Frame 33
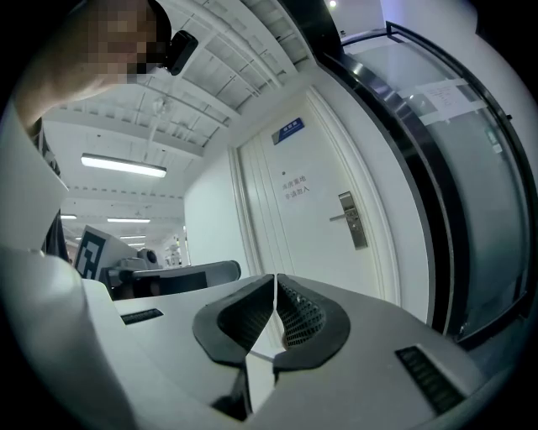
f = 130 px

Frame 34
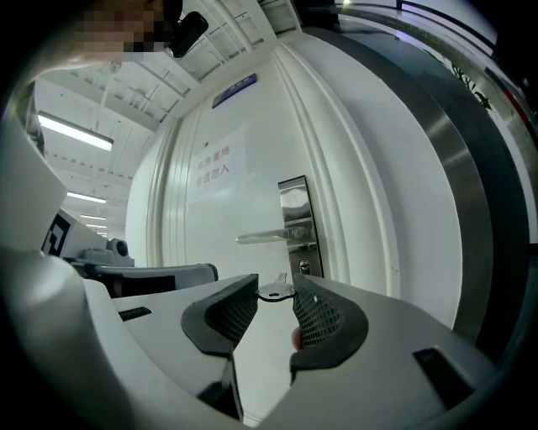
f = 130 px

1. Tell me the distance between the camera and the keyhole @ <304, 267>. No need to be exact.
24 centimeters.
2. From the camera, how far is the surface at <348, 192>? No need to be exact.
20 centimeters.
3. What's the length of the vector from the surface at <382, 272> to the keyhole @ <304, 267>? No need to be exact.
14 centimeters.
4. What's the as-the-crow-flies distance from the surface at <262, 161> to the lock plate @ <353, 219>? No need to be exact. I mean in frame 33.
83 centimeters.
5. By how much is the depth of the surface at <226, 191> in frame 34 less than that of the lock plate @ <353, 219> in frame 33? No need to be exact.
25 centimeters.
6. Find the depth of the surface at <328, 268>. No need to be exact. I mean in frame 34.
23 centimeters.
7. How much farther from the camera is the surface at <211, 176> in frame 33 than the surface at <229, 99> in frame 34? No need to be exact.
94 centimeters.
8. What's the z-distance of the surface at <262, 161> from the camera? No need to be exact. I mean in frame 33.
105 centimeters.
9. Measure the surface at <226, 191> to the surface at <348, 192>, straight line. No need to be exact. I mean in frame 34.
34 centimeters.
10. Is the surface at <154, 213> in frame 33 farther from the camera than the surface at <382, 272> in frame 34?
Yes.
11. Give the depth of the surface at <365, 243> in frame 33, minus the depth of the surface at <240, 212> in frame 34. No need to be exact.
24 centimeters.
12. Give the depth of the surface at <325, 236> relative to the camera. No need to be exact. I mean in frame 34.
24 centimeters.
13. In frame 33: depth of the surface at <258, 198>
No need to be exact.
104 centimeters.
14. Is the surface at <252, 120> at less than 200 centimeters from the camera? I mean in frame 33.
Yes.
